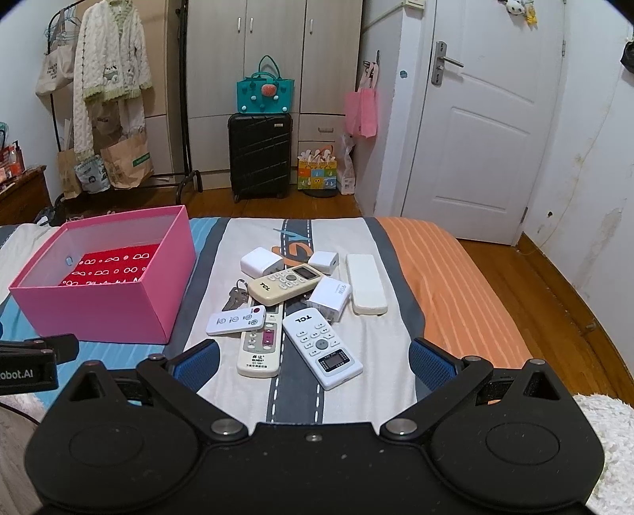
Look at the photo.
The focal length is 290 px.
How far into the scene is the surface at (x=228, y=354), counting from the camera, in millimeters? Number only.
354
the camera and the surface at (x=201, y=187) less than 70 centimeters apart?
No
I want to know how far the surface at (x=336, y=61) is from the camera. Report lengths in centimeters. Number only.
144.8
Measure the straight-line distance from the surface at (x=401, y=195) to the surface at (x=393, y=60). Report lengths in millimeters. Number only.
668
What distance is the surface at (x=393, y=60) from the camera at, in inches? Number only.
40.6
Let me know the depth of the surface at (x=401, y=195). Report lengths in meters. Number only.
1.389
